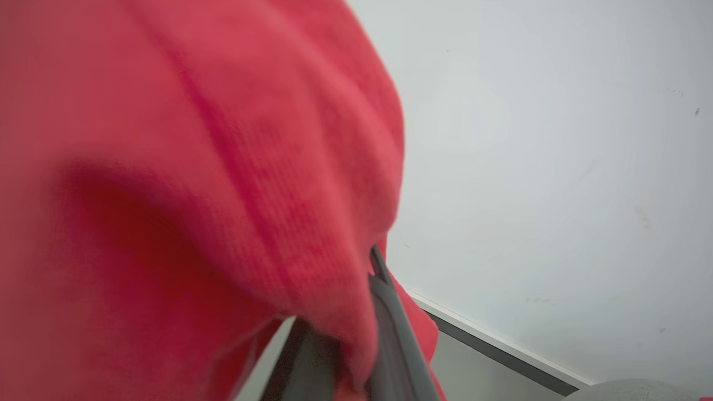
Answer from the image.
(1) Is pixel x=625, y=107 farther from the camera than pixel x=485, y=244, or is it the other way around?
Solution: The farther one is pixel x=485, y=244.
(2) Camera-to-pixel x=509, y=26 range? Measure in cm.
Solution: Close to 43.2 centimetres.
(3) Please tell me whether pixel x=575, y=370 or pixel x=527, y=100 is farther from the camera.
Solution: I'd go with pixel x=575, y=370.
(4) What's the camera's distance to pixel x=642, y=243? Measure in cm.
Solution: About 41.8 centimetres.
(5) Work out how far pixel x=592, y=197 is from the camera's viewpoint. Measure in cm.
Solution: Approximately 43.9 centimetres.
